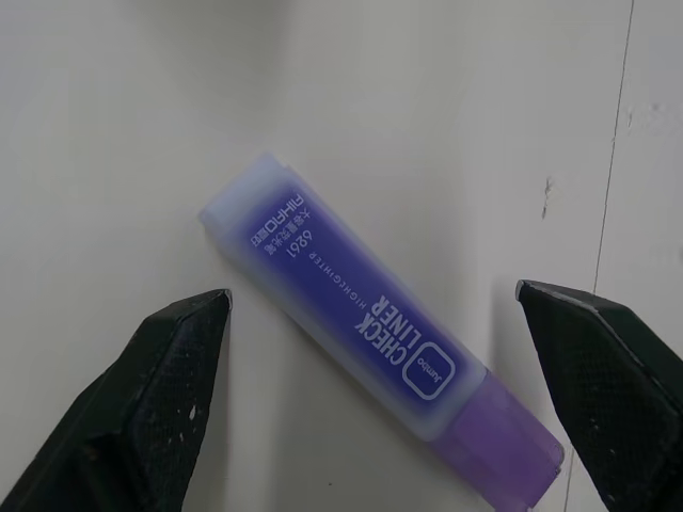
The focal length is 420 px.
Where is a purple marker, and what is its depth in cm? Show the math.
Pixel: (372, 348)
Edges: (351, 374), (420, 306)
Size in pixels = √((420 - 351)² + (374 - 306)²) = 97 px
Real size ≈ 2.4 cm
Distance = focal length × real size / size in pixels = 420 × 2.4 / 97 = 10.4 cm
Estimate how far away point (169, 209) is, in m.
0.10
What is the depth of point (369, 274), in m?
0.10
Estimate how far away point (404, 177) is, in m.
0.12
